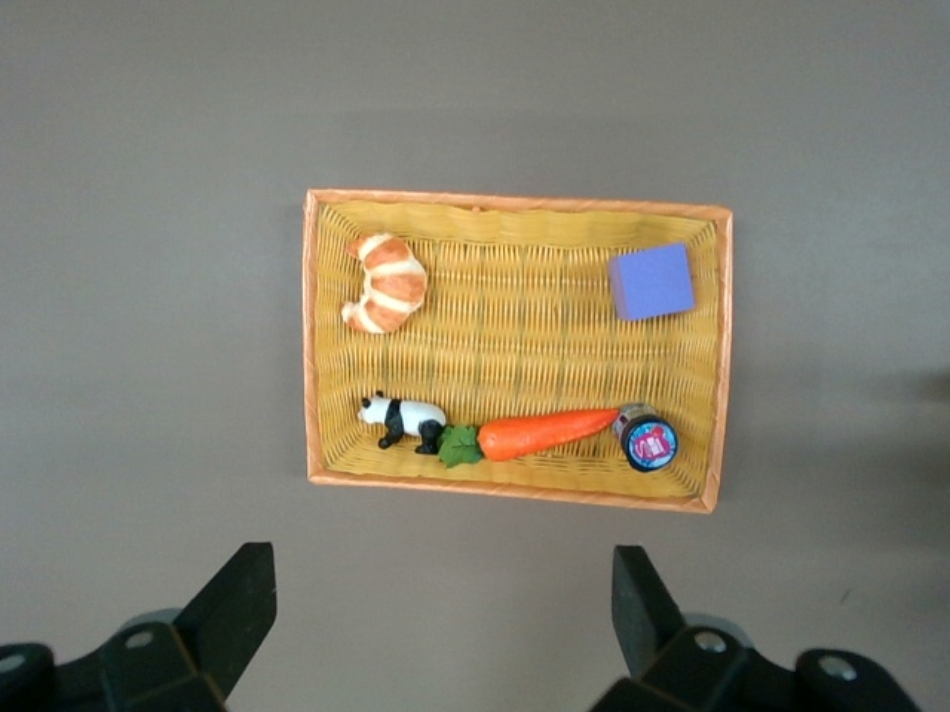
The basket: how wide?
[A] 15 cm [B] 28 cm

[B] 28 cm

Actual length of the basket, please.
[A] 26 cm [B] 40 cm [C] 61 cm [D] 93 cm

[B] 40 cm

